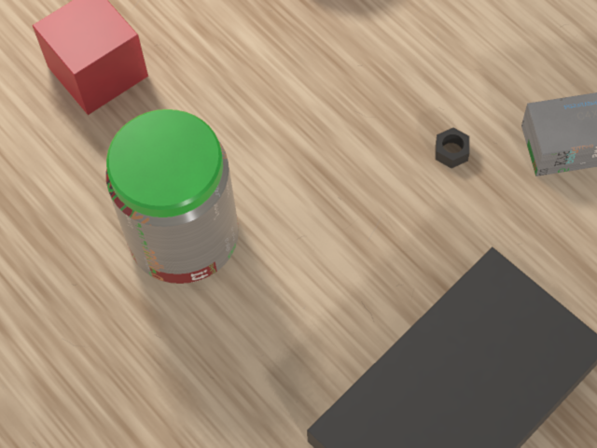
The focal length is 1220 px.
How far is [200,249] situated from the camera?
86.3 centimetres

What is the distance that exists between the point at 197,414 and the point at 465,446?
0.19 metres

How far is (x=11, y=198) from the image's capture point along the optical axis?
37.28 inches

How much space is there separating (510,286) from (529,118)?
0.466ft

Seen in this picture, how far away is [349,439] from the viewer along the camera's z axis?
82.5 centimetres

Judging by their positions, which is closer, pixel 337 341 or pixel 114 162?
pixel 114 162

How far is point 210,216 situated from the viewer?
2.730 ft

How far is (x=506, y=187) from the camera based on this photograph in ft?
3.08

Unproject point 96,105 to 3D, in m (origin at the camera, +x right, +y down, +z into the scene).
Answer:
(-0.160, -0.094, 0.975)

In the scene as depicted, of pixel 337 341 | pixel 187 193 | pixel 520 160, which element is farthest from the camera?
pixel 520 160

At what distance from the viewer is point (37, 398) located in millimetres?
875

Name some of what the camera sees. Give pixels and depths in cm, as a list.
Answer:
- jar [173,195]: 80.7 cm
- nut [456,139]: 95.2 cm
- box [468,370]: 84.5 cm
- cube [91,51]: 93.4 cm

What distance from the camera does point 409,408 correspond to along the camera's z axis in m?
0.83

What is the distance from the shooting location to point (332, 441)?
82.5 cm

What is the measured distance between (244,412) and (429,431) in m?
0.13

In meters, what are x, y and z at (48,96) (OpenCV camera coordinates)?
(-0.201, -0.102, 0.987)

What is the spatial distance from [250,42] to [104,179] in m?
0.17

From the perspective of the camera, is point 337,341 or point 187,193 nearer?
point 187,193
